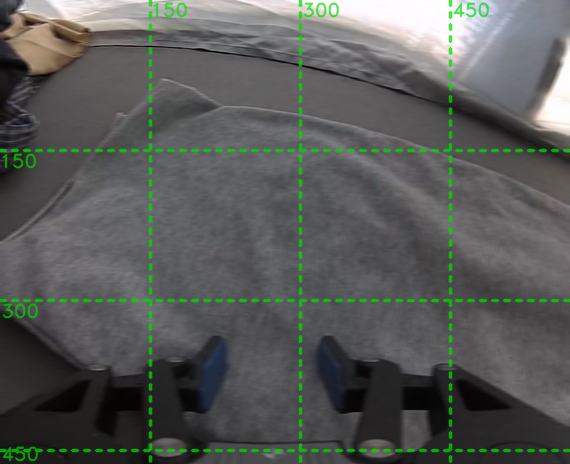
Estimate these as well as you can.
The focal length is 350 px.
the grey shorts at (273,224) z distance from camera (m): 0.217
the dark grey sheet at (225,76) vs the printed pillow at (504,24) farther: dark grey sheet
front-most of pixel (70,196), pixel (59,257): pixel (59,257)
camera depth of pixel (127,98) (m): 0.326
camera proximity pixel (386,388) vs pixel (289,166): pixel (386,388)
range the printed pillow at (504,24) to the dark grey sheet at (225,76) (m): 0.278
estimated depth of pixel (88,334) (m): 0.154
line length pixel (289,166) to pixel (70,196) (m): 0.167
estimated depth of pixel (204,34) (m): 0.387
